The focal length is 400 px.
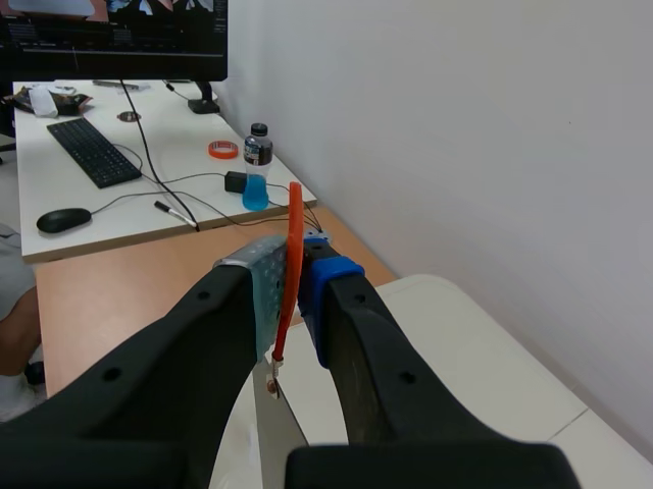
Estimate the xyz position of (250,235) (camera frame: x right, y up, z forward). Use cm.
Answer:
(-20.1, 1.4, 98.7)

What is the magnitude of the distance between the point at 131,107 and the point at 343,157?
0.895 m

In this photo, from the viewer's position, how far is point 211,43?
121.8cm

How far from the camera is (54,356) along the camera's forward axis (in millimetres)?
653

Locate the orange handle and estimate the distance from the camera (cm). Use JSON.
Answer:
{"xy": [294, 245], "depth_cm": 11.8}

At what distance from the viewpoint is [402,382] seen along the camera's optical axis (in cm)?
6.5

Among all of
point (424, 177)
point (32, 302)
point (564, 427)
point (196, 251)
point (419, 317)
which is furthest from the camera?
point (32, 302)

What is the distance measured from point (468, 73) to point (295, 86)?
0.590 metres

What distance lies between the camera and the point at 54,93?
135.4 cm

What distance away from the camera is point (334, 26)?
926 millimetres

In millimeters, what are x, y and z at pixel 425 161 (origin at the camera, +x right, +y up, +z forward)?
(187, 160, 796)

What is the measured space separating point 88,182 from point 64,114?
0.455 meters

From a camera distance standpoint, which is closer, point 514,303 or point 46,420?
point 46,420

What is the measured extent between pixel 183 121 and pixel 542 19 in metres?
1.189

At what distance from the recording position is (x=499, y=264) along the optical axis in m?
0.714

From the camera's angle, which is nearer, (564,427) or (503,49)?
(564,427)

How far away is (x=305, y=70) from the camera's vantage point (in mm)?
1064

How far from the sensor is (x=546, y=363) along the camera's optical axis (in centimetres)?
68.3
